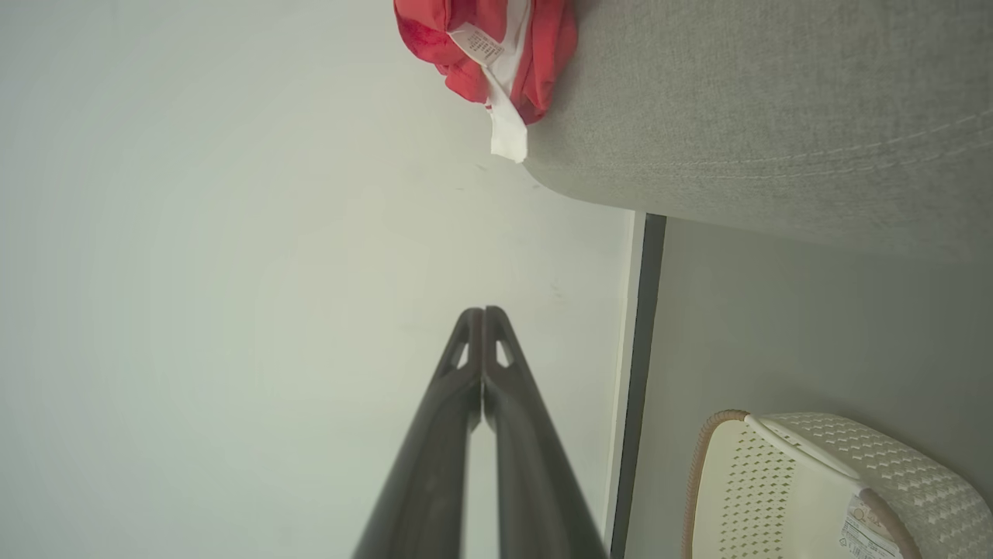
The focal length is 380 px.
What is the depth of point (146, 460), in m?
0.593
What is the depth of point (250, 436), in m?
0.623
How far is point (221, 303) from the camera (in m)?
0.555
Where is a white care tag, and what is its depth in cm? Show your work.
Position in the image: (470, 37)
Endpoints: (459, 26), (495, 60)
Apparent size = √((495 - 459)² + (60 - 26)²) = 50 px
Actual size ≈ 2.8 cm
Distance = focal length × actual size / apparent size = 380 × 2.8 / 50 = 21.3 cm
